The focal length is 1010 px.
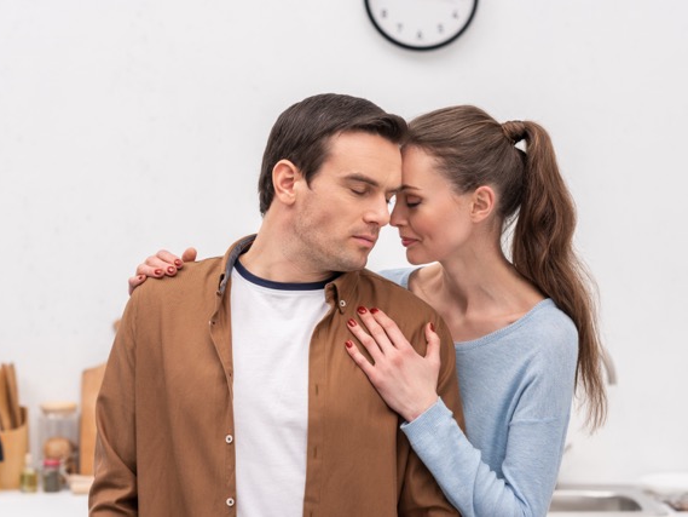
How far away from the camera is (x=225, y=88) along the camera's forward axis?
2.84 m

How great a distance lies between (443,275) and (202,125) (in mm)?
1183

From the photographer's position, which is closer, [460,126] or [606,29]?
[460,126]

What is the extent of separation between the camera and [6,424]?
2.78m

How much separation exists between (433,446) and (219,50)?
64.5 inches

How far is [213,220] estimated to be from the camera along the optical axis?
2.86 m

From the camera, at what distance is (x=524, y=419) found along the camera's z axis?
63.8 inches

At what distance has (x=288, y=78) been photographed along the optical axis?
2849 millimetres

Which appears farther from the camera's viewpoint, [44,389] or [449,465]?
[44,389]

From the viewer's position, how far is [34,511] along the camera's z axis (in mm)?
2555

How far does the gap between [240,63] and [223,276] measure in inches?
54.2

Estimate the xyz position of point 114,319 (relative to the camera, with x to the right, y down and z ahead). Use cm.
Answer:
(-65, 17, 285)

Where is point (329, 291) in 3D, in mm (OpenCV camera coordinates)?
(-23, 51, 1579)

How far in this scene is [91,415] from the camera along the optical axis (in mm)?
2759

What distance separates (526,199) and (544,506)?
1.70 feet

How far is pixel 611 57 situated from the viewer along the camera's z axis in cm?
287

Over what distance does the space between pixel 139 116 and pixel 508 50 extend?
3.46 ft

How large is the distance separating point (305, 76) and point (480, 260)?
1.25m

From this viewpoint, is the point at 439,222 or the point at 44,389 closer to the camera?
the point at 439,222

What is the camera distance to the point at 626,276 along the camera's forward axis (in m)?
2.90

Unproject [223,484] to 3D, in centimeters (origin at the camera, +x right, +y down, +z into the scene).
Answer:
(-18, 33, 150)
